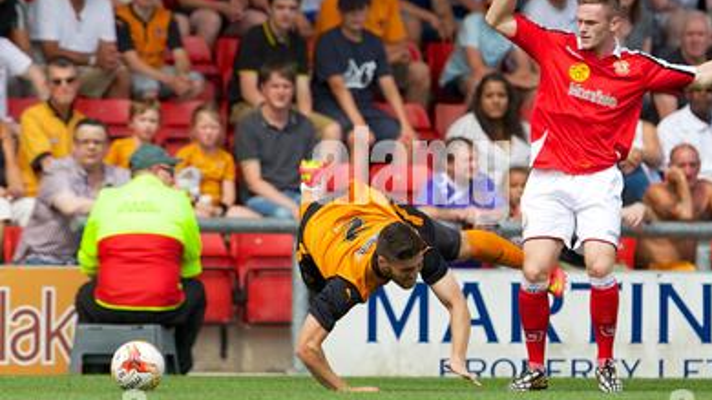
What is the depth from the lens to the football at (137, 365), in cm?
1262.5
